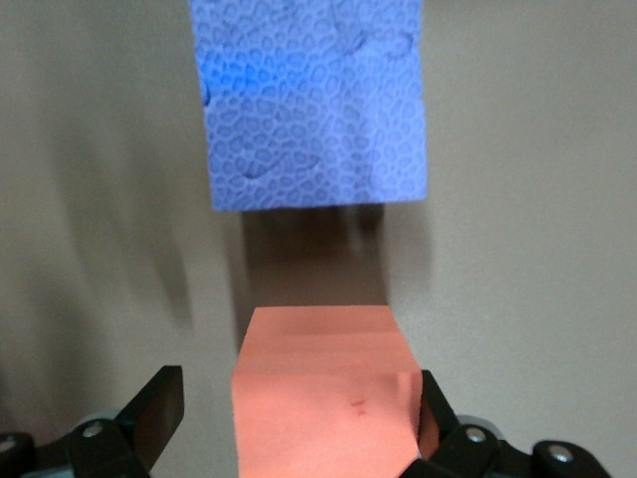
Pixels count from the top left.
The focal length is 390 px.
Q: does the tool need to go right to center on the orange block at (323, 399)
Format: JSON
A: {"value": true}
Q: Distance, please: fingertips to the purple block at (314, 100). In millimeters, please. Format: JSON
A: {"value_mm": 118}
